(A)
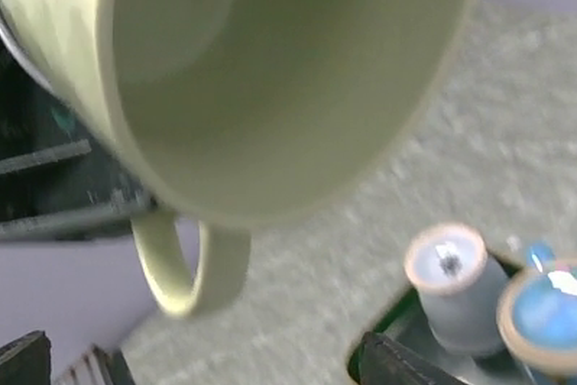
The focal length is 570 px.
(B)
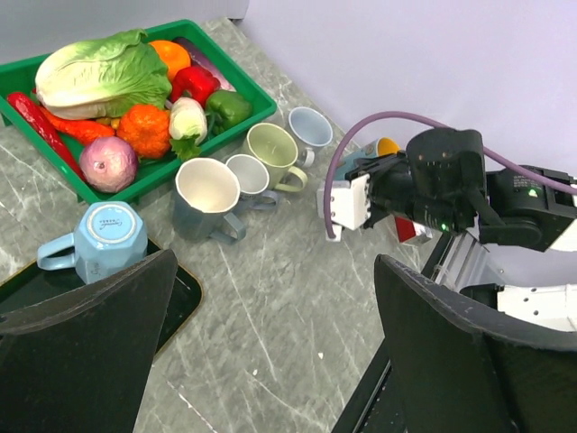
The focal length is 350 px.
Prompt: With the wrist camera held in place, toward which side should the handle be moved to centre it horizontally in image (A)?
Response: right

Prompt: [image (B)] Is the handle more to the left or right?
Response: left

